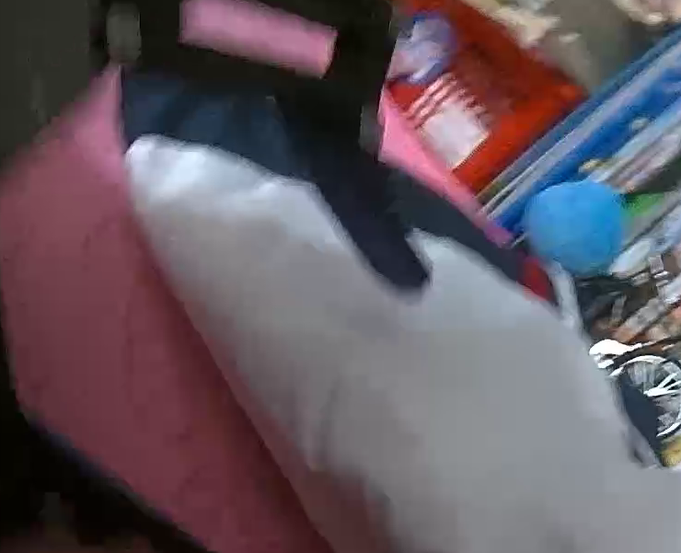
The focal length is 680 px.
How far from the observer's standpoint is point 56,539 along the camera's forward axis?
0.143 m

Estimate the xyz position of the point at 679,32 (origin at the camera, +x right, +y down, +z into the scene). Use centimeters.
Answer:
(25.3, -20.6, 48.3)

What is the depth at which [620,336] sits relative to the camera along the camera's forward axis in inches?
19.32

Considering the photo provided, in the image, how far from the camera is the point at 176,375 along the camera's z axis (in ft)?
0.703

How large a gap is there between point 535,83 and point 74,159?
1.326 feet

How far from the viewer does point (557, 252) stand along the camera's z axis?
1.572 ft

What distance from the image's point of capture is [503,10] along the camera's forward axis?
49.8 centimetres

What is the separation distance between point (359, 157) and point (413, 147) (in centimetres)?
41.3

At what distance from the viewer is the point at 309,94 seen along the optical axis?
15.6 centimetres

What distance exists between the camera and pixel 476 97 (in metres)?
0.591

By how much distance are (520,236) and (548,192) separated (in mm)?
65

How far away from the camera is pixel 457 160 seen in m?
0.585

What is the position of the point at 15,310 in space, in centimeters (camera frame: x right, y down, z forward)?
(-9.7, 0.5, 19.1)

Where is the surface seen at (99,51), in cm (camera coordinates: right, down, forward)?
(-4.8, -4.5, 12.4)

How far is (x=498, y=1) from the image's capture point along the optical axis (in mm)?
510

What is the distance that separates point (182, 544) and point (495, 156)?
1.530ft

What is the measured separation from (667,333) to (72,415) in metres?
0.434
